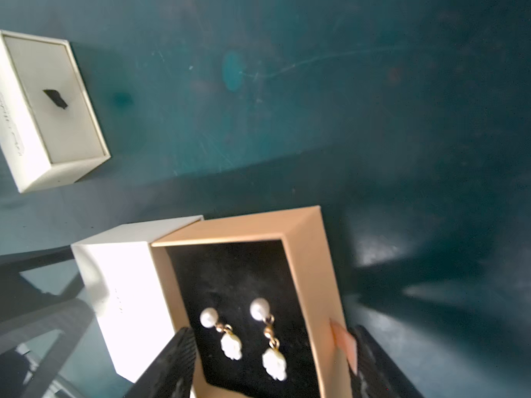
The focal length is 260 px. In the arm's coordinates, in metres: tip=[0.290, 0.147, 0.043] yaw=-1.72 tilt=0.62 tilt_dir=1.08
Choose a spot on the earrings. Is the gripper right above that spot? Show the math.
Earrings: pixel (274, 364)
Spot straight below the gripper: (287, 316)
Gap right in the picture ≈ -0.004 m
Gap up in the picture ≈ -0.022 m
Picture right, in the arm's axes = (cos(yaw), sin(yaw)) = (cos(-1.72), sin(-1.72)) = (-0.149, -0.989)
Picture up, in the arm's axes = (-sin(yaw), cos(yaw)) = (0.989, -0.149)
Move = gap right × picture right + gap up × picture up = -0.004 × (-0.149, -0.989) + (-0.022) × (0.989, -0.149) = (-0.021, 0.007) m
Target = tip + move = (0.290, 0.147) + (-0.021, 0.007) = (0.269, 0.154) m
Length of the move = √((-0.021)² + 0.007²) = 0.022 m
Lined up (within 0.02 m)? 0.022 ≥ 0.02, so no
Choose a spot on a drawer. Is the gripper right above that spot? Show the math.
Drawer: pixel (305, 257)
Spot straight below the gripper: (287, 316)
Gap right in the picture ≈ 0.009 m
Gap up in the picture ≈ 0.031 m
Picture right, in the arm's axes = (cos(yaw), sin(yaw)) = (cos(-1.72), sin(-1.72)) = (-0.149, -0.989)
Picture up, in the arm's axes = (-sin(yaw), cos(yaw)) = (0.989, -0.149)
Move = gap right × picture right + gap up × picture up = 0.009 × (-0.149, -0.989) + 0.031 × (0.989, -0.149) = (0.029, -0.014) m
Target = tip + move = (0.290, 0.147) + (0.029, -0.014) = (0.319, 0.133) m
Length of the move = √(0.029² + (-0.014)²) = 0.032 m
Lined up (within 0.02 m)? 0.032 ≥ 0.02, so no
